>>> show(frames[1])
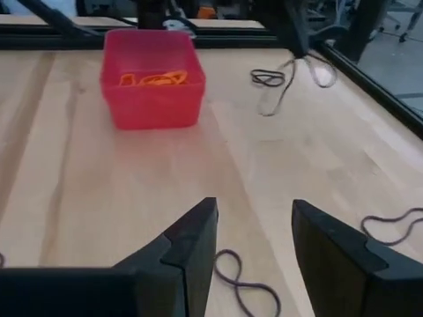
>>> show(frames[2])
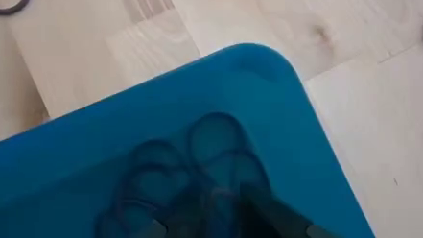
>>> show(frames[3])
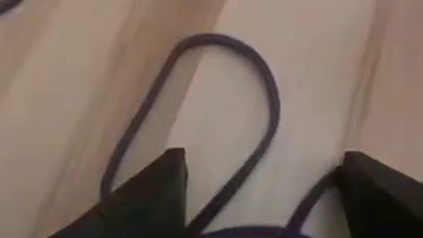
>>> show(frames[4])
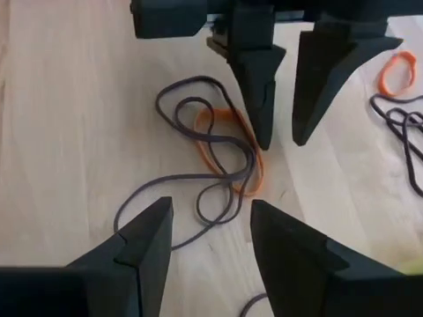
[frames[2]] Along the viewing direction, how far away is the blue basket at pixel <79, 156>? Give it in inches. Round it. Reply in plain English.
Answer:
It's about 4 inches away.
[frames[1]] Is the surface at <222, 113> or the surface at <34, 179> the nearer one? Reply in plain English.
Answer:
The surface at <34, 179> is closer to the camera.
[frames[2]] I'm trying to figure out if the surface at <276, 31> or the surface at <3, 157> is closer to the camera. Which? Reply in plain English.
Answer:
I'd say the surface at <3, 157>.
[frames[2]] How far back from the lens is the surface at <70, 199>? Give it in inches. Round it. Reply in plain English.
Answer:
I'd say 4 inches.
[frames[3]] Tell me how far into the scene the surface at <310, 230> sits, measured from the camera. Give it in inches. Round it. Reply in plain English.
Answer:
The camera is 4 inches from the surface at <310, 230>.
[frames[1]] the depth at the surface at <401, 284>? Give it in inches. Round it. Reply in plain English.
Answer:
Its depth is about 2 inches.
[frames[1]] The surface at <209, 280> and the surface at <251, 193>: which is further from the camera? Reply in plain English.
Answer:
My answer is the surface at <251, 193>.
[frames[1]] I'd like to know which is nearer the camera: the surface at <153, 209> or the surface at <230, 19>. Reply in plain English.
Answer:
The surface at <153, 209> sits closer.
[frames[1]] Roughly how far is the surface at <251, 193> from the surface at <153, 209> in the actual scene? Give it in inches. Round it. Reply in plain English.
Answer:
I get 4 inches.
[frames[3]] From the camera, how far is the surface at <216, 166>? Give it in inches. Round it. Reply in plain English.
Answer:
4 inches.
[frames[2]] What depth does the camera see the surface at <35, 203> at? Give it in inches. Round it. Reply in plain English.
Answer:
Its depth is about 4 inches.
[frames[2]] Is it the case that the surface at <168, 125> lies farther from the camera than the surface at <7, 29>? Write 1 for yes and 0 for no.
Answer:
0
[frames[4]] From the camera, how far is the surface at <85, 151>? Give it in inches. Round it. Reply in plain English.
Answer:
Its depth is about 7 inches.
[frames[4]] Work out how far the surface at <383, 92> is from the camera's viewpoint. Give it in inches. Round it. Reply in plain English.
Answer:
That's 11 inches.
